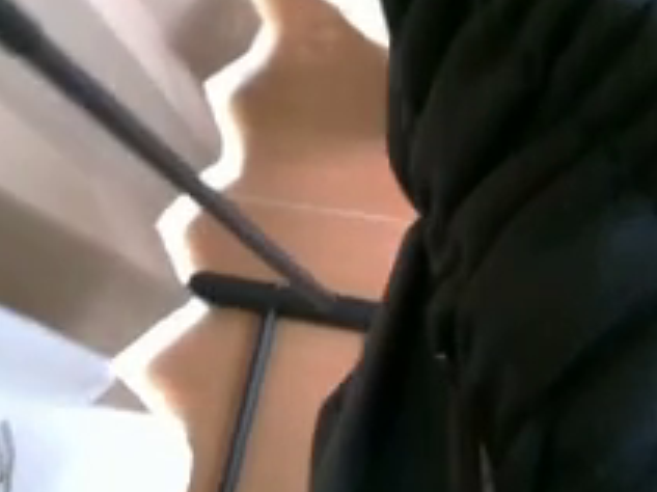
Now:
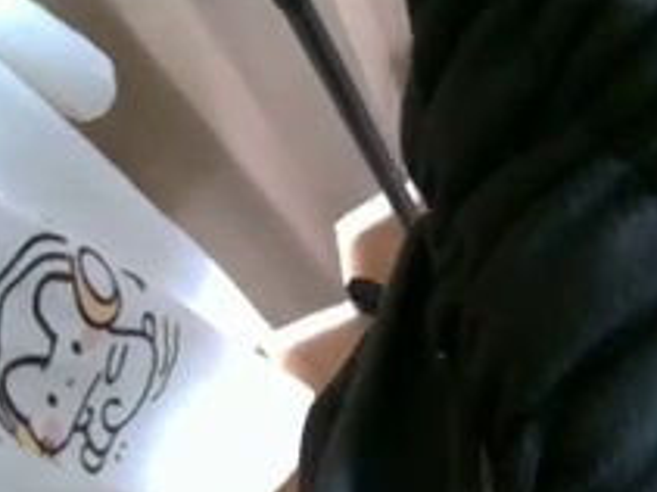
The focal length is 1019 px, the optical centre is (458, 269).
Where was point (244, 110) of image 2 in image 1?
[16, 140]
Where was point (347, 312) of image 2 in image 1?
[196, 311]
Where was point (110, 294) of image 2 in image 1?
out of view
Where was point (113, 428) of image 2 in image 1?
out of view
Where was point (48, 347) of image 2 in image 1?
out of view
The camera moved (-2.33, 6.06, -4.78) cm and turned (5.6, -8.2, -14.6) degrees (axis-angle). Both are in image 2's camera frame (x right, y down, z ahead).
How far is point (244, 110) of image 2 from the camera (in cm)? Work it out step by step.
Same point in image 1: (16, 140)
Lens distortion: small
Corrected for the turn = (16, 140) rotated by (-5.6, 8.2, 14.6) degrees = (214, 160)
Shift in y = 160 - 110 = 50 px
Pixels from centre = 160 - 269 = -109 px
Depth = (focal length * move down - pixels from centre * move ahead) / shift = (1019 * 6.06 - (-109) * (-4.78)) / 50 = (6175.14 - 521.02) / 50 = 5654.12 / 50 = 113.1 cm
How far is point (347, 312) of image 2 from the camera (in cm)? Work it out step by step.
Same point in image 1: (196, 311)
Lens distortion: small
Corrected for the turn = (196, 311) rotated by (-5.6, 8.2, 14.6) degrees = (330, 360)
Shift in y = 360 - 312 = 48 px
Pixels from centre = 360 - 269 = 91 px
Depth = (focal length * move down - pixels from centre * move ahead) / shift = (1019 * 6.06 - 91 * (-4.78)) / 48 = (6175.14 - (-434.98)) / 48 = 6610.12 / 48 = 137.7 cm
